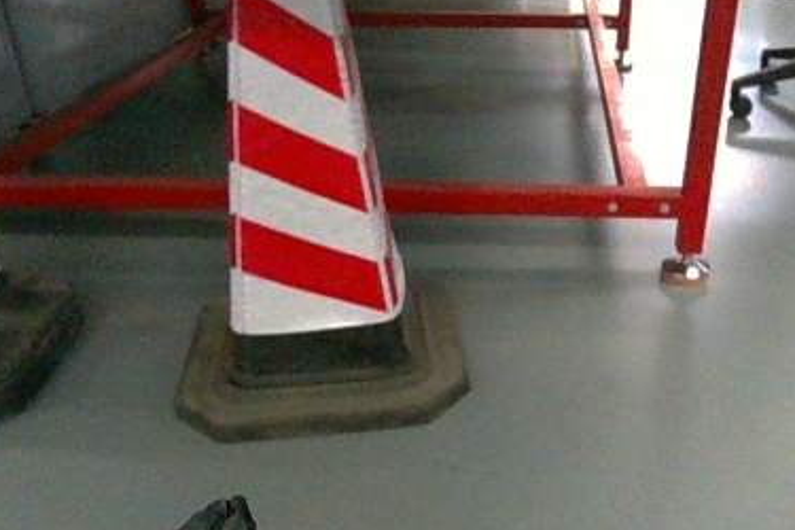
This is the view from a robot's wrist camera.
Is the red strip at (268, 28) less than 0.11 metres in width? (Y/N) Y.
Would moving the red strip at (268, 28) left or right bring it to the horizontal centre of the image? Right.
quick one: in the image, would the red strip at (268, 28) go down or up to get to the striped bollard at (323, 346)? Down.
